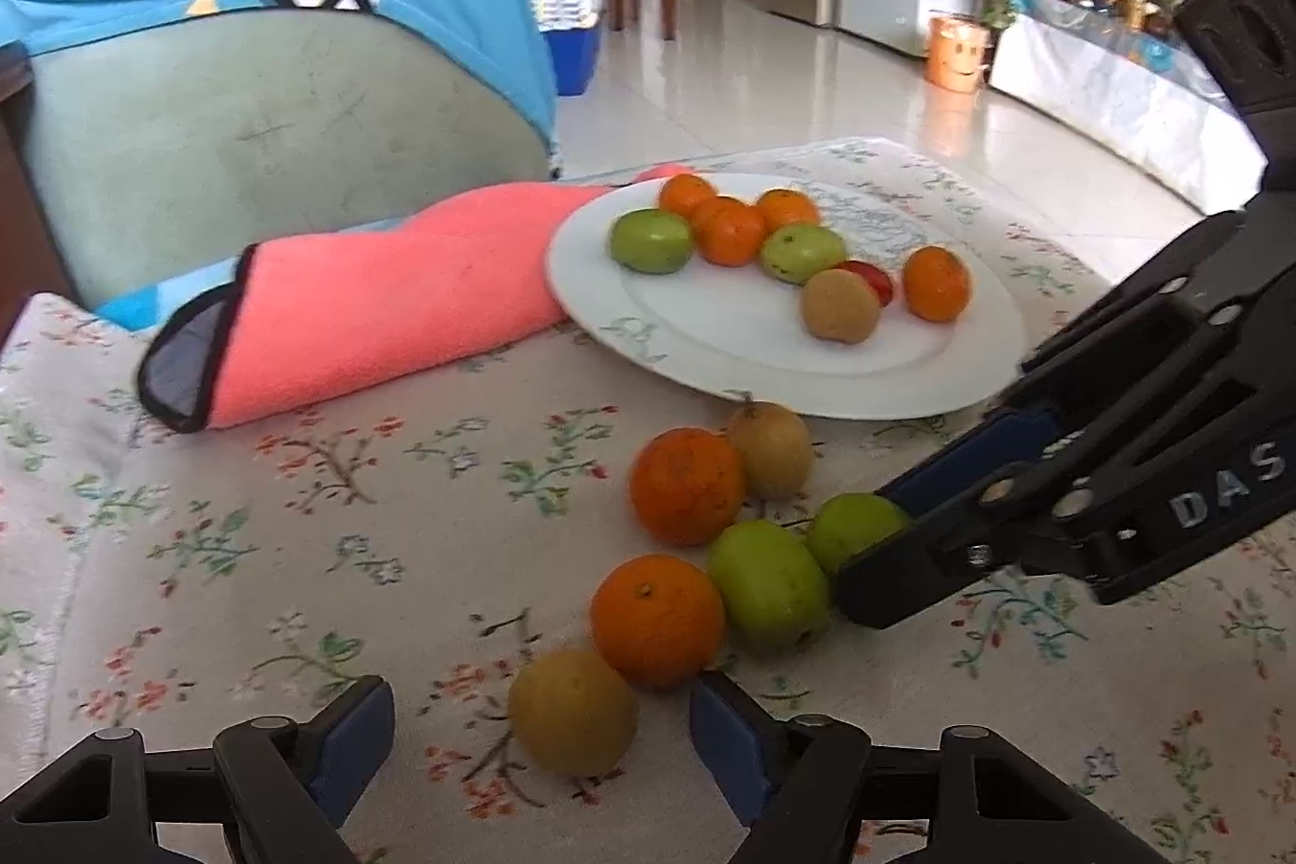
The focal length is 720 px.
Would the yellowish fruit at (570, 703) need a longer hook than the brown round fruit at (841, 310) to pull it in to the camera?
Answer: No.
Measuring sideways from the pink towel at (319, 319), which edge of the frame, left or right, could a ruler reach only in the longest distance?
Answer: Right.
Relative to the pink towel at (319, 319), is steering to the right a move away from or toward it?
Answer: Away from.
With only the camera's flash as light, would the yellowish fruit at (570, 703) receive more flash light than the brown round fruit at (841, 310)?
Answer: Yes.
If I put my fingers on the right side of the yellowish fruit at (570, 703), from the camera's view, are they between the yellowish fruit at (570, 703) and the brown round fruit at (841, 310)?
Answer: Yes.
If the wrist camera were rolled a full turn about its viewing axis before the shot, which side of the yellowish fruit at (570, 703) would the brown round fruit at (841, 310) appear on, left or right?
Answer: Right.
